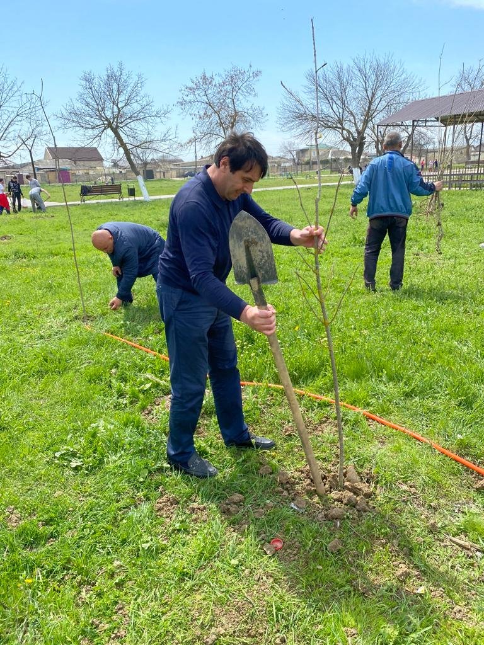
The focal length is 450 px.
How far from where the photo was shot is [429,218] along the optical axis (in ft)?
33.8

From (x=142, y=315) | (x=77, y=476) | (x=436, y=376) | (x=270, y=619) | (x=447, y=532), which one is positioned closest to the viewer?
(x=270, y=619)

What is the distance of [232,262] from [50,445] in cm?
199

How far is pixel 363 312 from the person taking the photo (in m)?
4.92

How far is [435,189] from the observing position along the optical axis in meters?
5.78

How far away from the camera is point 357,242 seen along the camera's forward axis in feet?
28.7

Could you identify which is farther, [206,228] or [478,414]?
[478,414]

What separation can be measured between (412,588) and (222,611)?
0.87 meters

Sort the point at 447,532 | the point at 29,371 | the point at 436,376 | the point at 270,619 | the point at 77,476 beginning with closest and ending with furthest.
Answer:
the point at 270,619 < the point at 447,532 < the point at 77,476 < the point at 436,376 < the point at 29,371

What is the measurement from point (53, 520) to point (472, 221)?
10450 millimetres

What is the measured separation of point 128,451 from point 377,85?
3804cm

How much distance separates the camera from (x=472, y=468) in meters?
2.69

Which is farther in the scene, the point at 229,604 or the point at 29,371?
the point at 29,371

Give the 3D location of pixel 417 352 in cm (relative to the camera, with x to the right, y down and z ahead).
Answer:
(152, 26, 390)

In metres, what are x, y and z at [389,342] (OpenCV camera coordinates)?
(1.36, 0.19, 4.14)

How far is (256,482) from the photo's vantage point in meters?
2.73

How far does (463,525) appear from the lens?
2338mm

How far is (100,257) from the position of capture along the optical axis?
9.05m

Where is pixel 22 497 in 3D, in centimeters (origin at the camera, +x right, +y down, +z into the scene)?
(-132, 105, 270)

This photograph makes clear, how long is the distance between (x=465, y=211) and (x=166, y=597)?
473 inches

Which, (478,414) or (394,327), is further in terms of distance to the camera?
(394,327)

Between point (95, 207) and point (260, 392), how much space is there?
62.8 ft

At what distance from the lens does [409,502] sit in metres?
2.52
